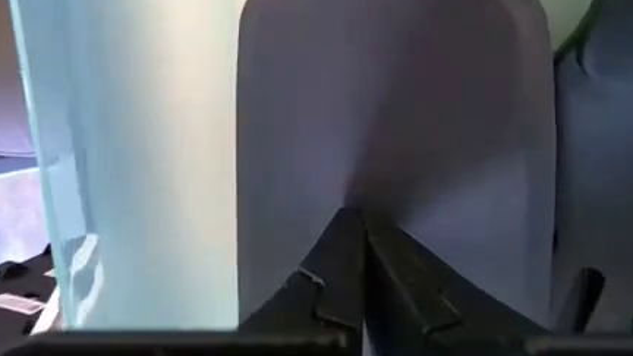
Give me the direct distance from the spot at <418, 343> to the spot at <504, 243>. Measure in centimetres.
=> 4.7 cm
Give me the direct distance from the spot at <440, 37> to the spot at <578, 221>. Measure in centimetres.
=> 5.6 cm
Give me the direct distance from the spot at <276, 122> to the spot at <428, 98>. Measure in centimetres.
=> 3.4 cm
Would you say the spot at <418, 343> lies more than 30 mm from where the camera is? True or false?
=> true
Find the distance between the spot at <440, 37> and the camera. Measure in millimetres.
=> That's 96 mm.
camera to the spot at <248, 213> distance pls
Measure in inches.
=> 4.5 in from the camera.
